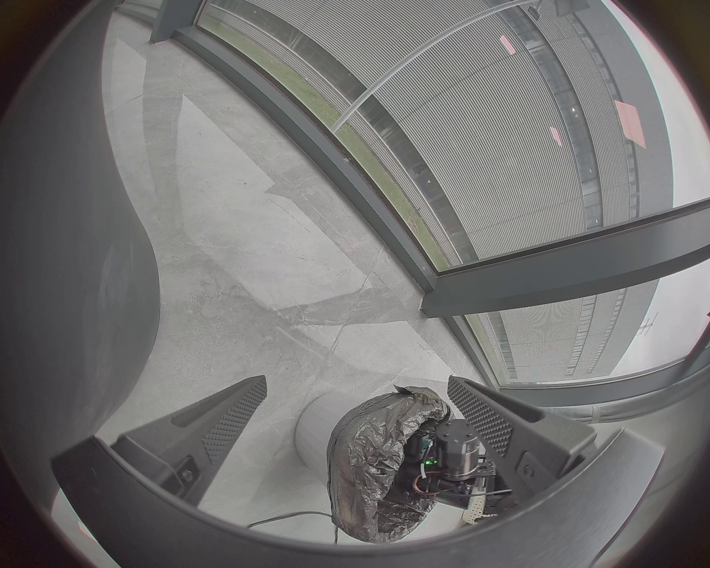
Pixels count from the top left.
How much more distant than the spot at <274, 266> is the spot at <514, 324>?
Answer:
37.1 centimeters
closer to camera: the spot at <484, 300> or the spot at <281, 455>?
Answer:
the spot at <281, 455>
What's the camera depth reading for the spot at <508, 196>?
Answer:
39.0 centimeters
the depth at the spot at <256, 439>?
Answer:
26.9 centimeters
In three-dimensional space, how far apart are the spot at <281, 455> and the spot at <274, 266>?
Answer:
38.3 centimeters
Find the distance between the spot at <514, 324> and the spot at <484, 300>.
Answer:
43.5 centimeters
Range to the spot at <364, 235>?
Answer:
54.8 centimeters
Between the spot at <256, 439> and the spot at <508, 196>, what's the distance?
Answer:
79.2 centimeters
